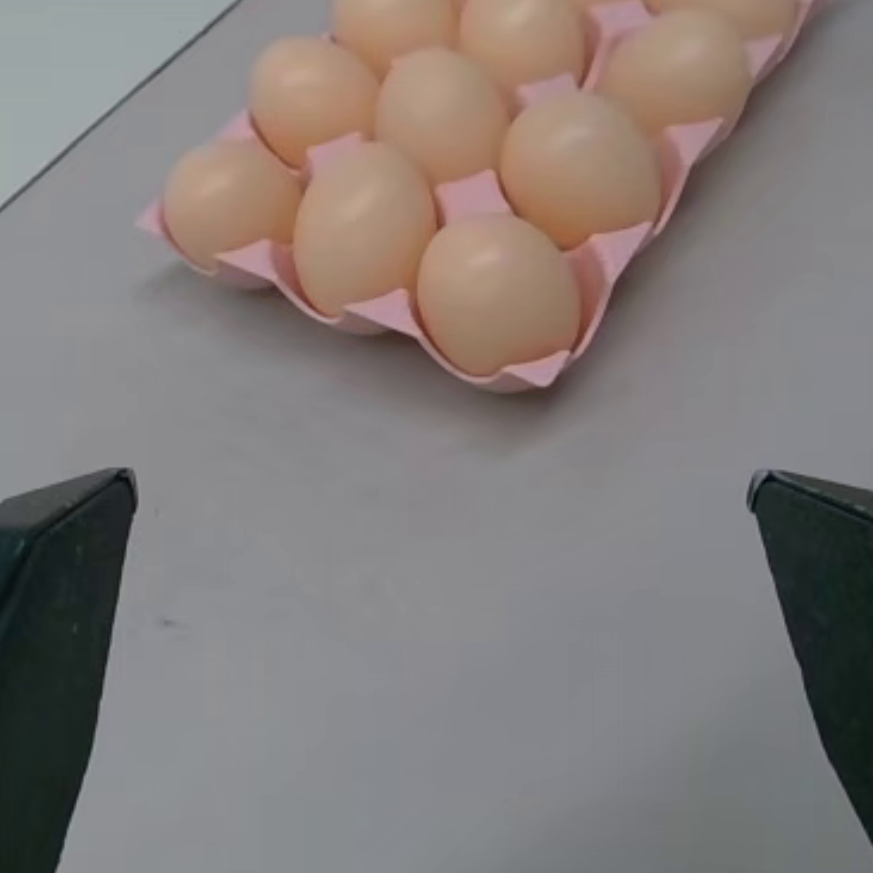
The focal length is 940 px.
Edge to edge, how wide is the light orange-tan oval eggs @ (497, 289)? -> 38 mm
Need depth of the pale pink moulded egg carton @ (604, 254) from the camera. -> The camera is 229 mm from the pale pink moulded egg carton @ (604, 254).
